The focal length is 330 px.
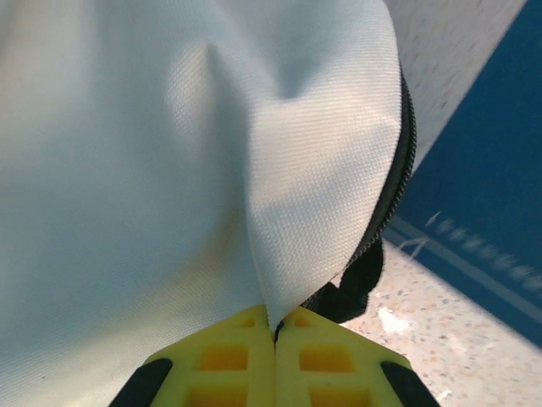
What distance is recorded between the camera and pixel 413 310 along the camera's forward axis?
21.0cm

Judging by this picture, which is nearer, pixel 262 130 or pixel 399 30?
pixel 262 130

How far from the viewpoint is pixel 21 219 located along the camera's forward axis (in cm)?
16.5

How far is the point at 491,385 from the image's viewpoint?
0.725ft

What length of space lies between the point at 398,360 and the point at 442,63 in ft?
0.749

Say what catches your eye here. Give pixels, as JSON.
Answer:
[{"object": "zipper", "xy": [409, 145]}]

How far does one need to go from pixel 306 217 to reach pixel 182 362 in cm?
4.4

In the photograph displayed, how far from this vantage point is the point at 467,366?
21.7cm

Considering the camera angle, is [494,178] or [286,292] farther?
[494,178]

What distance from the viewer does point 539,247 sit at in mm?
104

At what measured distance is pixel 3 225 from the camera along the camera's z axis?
163 mm

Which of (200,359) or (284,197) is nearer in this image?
(200,359)

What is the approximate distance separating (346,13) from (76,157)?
0.476ft

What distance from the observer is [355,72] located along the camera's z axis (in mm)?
95

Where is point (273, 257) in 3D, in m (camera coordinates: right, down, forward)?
(0.001, 0.013, 0.080)

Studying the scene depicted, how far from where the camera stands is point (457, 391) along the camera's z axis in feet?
0.704

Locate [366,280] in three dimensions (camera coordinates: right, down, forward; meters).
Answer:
(0.049, 0.039, 0.168)

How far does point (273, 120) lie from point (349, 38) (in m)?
0.036
